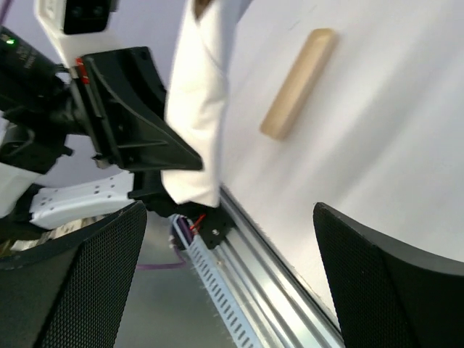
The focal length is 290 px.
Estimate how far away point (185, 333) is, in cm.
48.9
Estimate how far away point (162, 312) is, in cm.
54.8
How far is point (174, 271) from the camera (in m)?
0.564
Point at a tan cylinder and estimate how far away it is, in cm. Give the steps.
Position in the image: (292, 97)
Endpoints: (271, 137), (328, 28)
Apparent span = √((328 − 271)² + (137 − 28)²) = 123 px
Physical span ≈ 19.8 cm
Depth = focal length × physical span / apparent span = 290 × 19.8 / 123 = 46.7 cm
